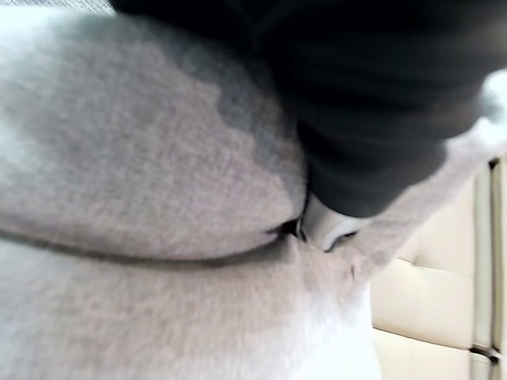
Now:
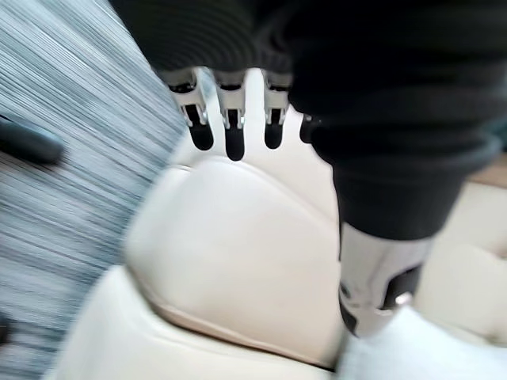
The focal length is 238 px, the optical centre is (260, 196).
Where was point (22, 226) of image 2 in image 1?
out of view
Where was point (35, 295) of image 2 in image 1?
out of view
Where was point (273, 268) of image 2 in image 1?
hidden
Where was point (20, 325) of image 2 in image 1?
out of view
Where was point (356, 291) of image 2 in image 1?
on the gripper
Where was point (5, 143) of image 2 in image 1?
out of view
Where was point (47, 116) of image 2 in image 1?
out of view
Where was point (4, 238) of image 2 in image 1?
out of view
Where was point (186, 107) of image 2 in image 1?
moved
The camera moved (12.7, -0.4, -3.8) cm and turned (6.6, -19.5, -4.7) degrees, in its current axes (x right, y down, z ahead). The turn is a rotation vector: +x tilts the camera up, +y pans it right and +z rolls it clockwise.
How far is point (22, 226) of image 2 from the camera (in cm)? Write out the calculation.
Same point in image 1: out of view, so can't triangulate
Depth ~ 44.1 cm
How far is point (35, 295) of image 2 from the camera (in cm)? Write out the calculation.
Same point in image 1: out of view, so can't triangulate
Depth ~ 45.2 cm
